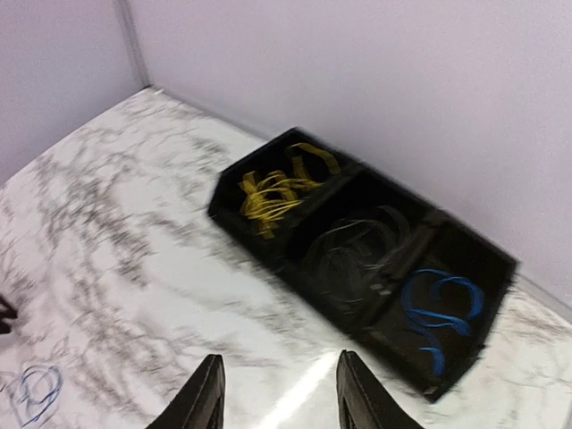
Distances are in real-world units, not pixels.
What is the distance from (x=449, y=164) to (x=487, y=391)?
0.287 meters

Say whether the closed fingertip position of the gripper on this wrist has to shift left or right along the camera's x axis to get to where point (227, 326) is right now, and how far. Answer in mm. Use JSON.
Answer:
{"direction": "left", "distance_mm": 60}

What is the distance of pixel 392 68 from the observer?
332 mm

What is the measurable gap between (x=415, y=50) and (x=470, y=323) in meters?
0.330

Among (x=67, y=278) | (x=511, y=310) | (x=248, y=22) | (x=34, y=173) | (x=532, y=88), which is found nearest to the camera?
(x=532, y=88)

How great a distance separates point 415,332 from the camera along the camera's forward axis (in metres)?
0.314

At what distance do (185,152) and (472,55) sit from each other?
487mm

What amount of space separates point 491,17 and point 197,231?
449 millimetres

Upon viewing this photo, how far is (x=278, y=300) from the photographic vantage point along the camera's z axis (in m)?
0.356

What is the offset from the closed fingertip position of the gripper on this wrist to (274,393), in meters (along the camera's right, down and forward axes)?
(-0.005, 0.137, 0.191)

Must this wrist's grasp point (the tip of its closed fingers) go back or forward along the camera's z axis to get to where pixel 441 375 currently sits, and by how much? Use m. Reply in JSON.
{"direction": "forward", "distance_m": 0.146}

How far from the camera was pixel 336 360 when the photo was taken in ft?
0.998

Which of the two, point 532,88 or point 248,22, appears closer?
point 532,88

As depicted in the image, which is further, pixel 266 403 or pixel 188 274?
pixel 188 274

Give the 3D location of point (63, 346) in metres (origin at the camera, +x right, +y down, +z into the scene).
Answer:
(-0.284, 0.177, 0.312)

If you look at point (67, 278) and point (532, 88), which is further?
point (67, 278)

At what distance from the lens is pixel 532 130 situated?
25.0 centimetres

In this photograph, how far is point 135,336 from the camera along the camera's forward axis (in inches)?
12.87

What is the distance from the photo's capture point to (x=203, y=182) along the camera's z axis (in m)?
0.497

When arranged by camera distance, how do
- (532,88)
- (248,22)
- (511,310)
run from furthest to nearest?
(248,22) → (511,310) → (532,88)

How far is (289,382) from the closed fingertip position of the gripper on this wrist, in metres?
0.235

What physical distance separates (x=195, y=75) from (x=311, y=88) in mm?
323

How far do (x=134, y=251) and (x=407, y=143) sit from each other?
411 millimetres

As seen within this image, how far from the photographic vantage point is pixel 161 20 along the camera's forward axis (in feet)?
1.889

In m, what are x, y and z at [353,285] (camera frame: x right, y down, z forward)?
(0.090, 0.088, 0.358)

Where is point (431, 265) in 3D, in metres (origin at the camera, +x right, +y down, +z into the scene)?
(0.200, 0.070, 0.368)

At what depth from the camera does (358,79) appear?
1.235 ft
